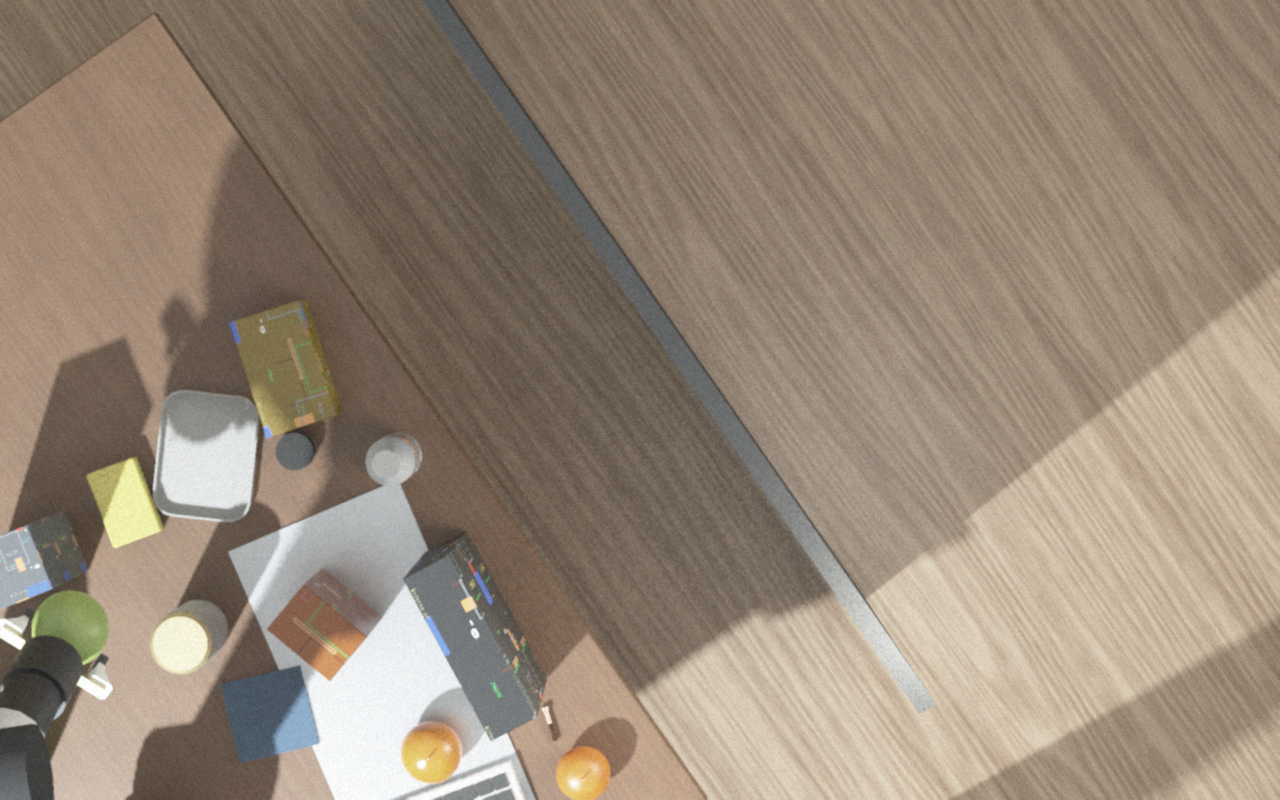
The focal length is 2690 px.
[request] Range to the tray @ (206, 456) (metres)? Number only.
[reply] 2.98
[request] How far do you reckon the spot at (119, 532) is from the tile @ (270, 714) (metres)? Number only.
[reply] 0.26
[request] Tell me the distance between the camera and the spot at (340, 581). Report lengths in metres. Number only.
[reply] 2.99
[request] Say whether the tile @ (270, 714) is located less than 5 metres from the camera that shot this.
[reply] Yep
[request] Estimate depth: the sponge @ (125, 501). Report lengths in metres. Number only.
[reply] 2.96
